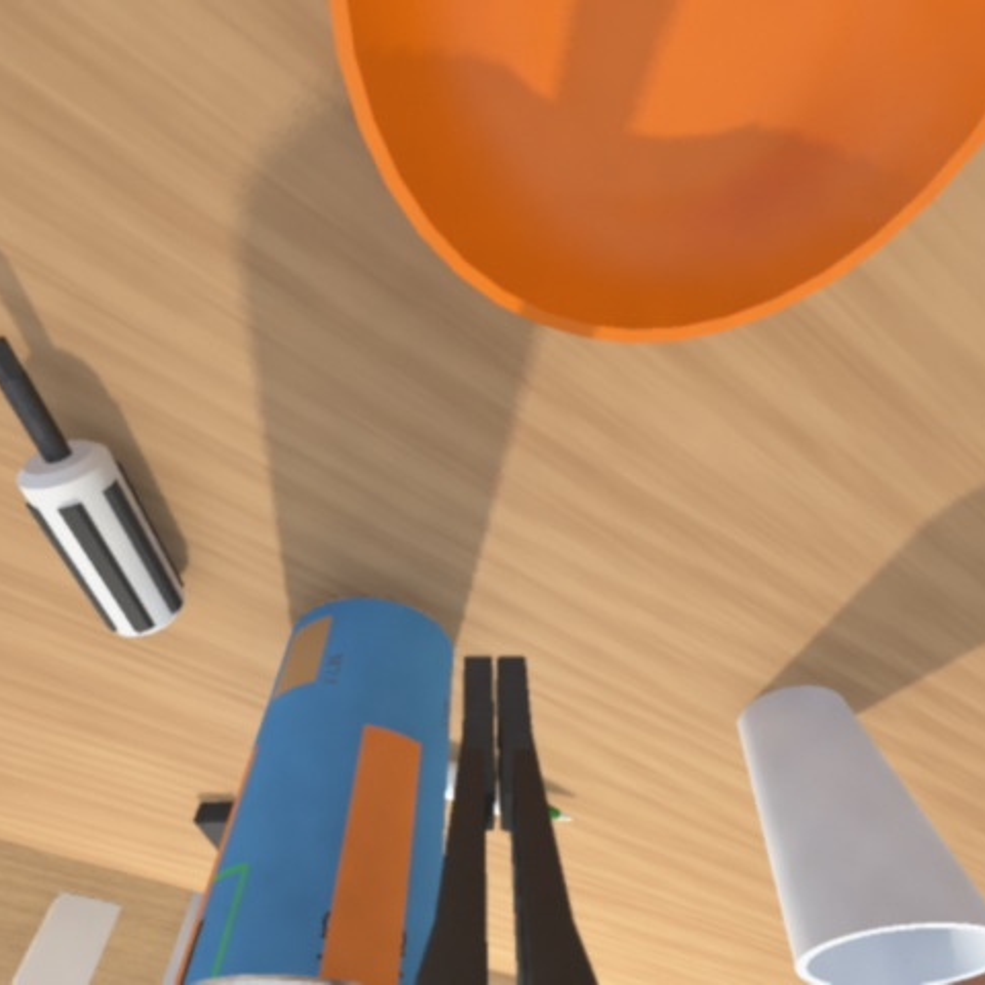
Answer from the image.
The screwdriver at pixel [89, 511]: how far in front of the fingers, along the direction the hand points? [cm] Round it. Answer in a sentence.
Moving straight along its axis, the tool tip reaches the level of the screwdriver at pixel [89, 511] after 5 centimeters.
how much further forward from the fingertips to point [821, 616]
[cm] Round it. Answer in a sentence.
The fingertips would draw level with point [821, 616] after a forward move of 7 centimeters.
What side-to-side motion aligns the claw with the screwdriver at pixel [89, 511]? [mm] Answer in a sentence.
Measured sideways from the fingers, the position of the screwdriver at pixel [89, 511] is 118 millimeters to the left.
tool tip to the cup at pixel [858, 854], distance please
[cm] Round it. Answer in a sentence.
From the end effector fingertips to the cup at pixel [858, 854] it is 16 centimeters.
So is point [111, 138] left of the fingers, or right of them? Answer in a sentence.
With the gripper as reference, point [111, 138] sits to the left.
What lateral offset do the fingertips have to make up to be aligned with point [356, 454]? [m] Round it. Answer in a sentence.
The left-right offset of point [356, 454] with respect to the end effector is 0.04 meters to the left.
